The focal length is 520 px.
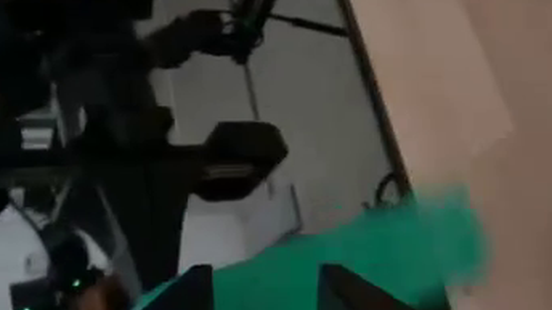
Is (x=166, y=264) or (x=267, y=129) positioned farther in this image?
(x=267, y=129)

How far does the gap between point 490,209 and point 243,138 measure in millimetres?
200

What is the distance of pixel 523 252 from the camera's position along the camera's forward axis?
1.189 ft

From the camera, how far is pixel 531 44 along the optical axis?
0.359 metres

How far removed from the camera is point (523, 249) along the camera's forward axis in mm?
362

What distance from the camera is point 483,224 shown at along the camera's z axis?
0.394 m

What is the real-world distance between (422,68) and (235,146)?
0.754ft

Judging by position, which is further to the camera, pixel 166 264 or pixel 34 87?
pixel 34 87

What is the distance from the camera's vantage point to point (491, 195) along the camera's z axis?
38.9 centimetres

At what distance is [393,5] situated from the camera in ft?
1.622

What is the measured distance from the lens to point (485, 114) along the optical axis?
0.395m

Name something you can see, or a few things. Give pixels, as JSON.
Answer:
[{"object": "bandage", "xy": [374, 278]}]

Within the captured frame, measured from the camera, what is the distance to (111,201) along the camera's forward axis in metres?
0.232

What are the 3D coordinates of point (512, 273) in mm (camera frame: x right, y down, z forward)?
(161, 82, 370)

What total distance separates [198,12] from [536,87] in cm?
54.2

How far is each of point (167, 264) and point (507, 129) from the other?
0.259m

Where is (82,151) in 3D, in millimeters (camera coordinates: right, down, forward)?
(-91, -2, 238)

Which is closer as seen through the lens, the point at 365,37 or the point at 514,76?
the point at 514,76
